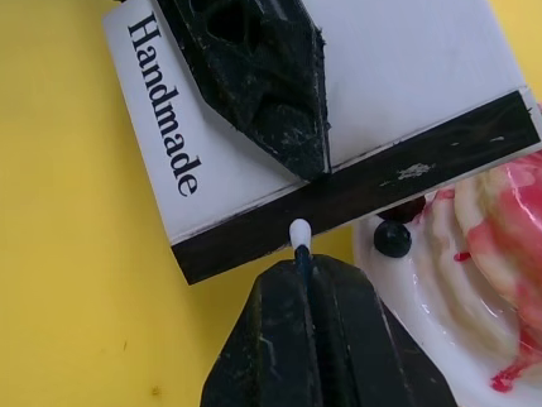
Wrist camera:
Input: Give me a length estimate for the dark striking strip at (497, 129). Give it in meters. No need to be exact.
Output: 0.08 m
Input: How wide does the hand have to open to take the dark striking strip at (497, 129)? Give it in meters. No need to be exact.
Output: 0.01 m
Input: depth of the dark striking strip at (497, 129)
Give it in meters. No need to be exact.
Output: 0.09 m
